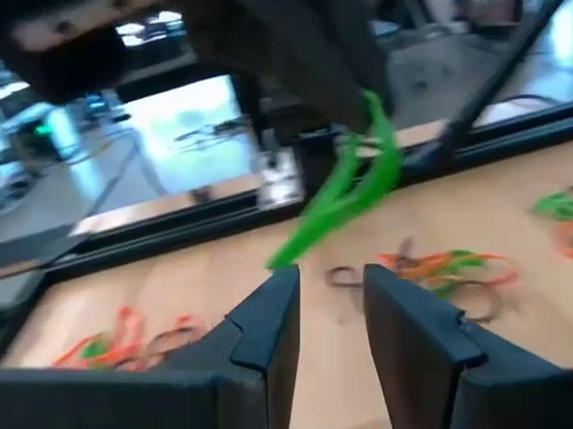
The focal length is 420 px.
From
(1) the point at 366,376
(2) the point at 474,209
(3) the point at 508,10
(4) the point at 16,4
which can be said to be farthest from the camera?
(3) the point at 508,10

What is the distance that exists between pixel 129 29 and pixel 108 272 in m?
0.420

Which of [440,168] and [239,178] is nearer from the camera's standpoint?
[440,168]

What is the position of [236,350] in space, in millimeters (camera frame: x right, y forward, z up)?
(-7, 62, -20)

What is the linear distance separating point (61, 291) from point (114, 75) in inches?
16.76

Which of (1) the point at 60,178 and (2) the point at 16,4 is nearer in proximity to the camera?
(2) the point at 16,4

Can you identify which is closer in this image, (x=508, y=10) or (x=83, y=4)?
(x=83, y=4)

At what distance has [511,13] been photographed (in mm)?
3265

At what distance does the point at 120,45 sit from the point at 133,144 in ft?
14.549

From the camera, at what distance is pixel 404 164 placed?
502 mm

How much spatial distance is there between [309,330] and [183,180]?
2.936 m

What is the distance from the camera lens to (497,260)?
35.6 centimetres

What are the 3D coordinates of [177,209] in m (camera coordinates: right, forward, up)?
(-0.148, 0.575, 0.006)

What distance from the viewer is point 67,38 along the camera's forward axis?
138 millimetres

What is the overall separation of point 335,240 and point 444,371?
1.263 feet

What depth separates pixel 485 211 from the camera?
420 mm

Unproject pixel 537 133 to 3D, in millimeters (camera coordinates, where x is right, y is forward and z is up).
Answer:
(305, 497, 98)

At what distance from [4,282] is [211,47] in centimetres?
297.3

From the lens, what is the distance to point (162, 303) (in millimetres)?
433

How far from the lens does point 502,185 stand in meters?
0.453

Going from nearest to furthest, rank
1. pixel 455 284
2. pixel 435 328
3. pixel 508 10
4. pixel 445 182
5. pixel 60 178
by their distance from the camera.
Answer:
pixel 435 328 → pixel 455 284 → pixel 445 182 → pixel 508 10 → pixel 60 178

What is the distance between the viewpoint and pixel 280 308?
78 millimetres

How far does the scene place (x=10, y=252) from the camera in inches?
113.73
